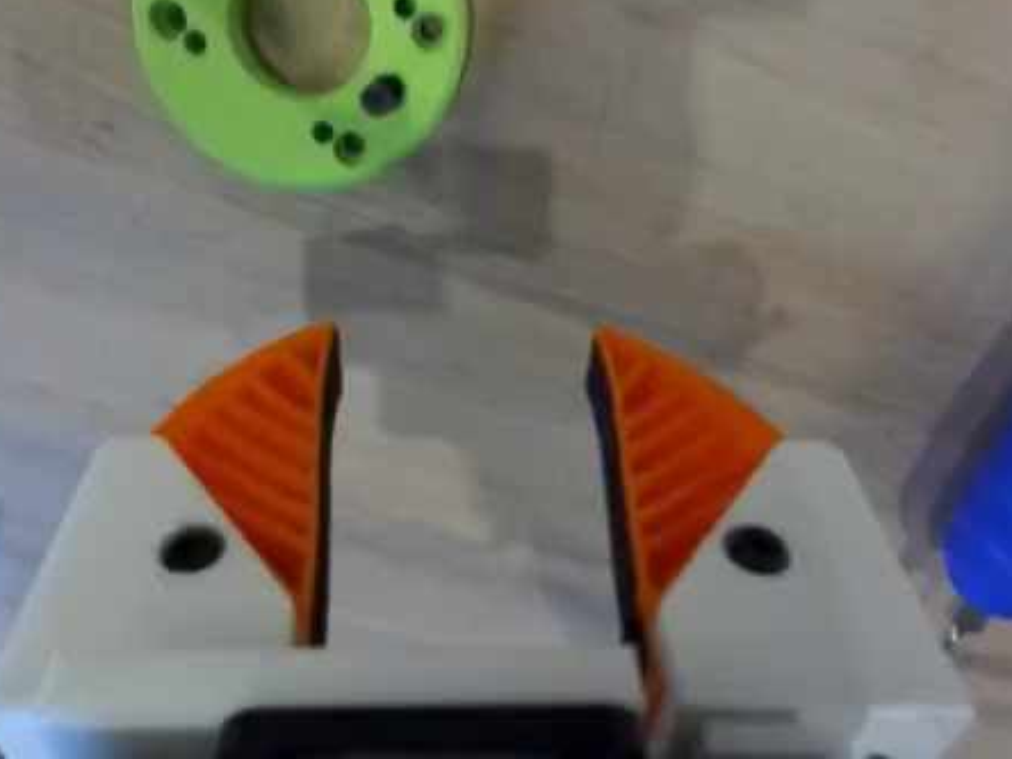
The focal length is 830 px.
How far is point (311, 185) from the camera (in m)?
0.24
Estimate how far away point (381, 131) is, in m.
0.23
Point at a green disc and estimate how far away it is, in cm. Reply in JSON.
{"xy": [297, 140], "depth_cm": 23.4}
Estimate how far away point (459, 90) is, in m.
0.25
